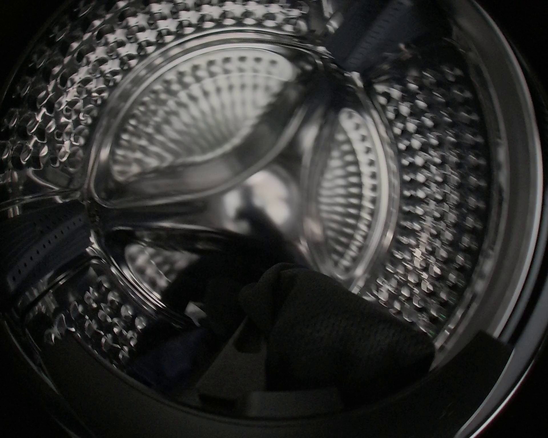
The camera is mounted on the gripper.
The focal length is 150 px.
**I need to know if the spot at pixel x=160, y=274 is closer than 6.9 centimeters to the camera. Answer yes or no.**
No

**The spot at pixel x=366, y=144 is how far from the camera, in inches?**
I'd estimate 8.6 inches.

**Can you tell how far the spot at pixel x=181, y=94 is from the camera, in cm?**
Approximately 12.5 centimeters.

